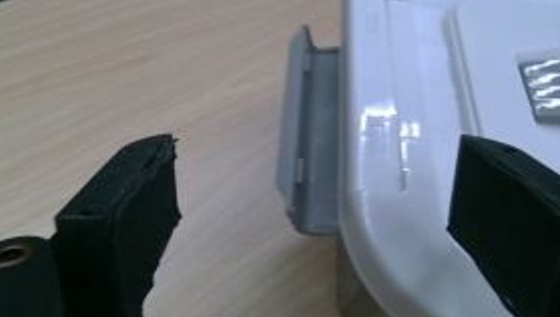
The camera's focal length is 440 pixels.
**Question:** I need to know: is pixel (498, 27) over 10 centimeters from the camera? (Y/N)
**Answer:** Y.

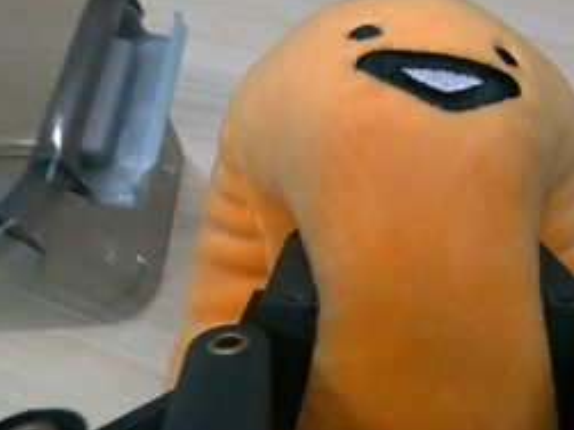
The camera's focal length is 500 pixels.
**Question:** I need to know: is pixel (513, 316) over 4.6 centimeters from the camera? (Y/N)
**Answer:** Y.

